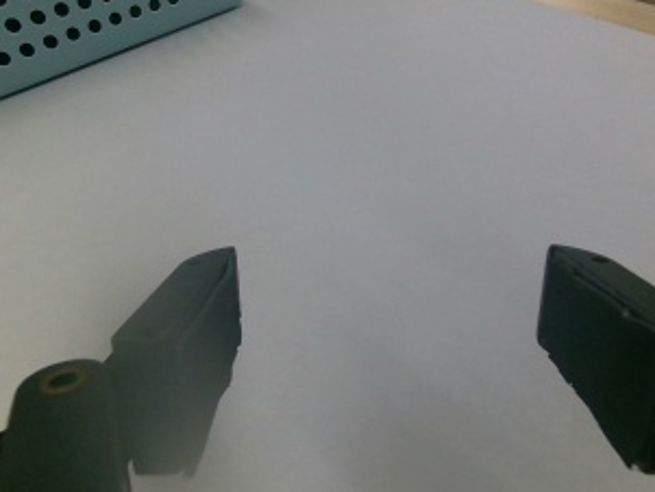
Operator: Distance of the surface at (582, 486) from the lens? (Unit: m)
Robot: 0.137 m
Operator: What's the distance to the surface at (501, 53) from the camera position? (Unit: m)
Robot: 0.304 m
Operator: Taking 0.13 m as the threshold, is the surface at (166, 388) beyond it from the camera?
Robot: nope
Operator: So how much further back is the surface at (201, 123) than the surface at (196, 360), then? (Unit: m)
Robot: 0.204 m
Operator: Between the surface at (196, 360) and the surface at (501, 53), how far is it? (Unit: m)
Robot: 0.302 m
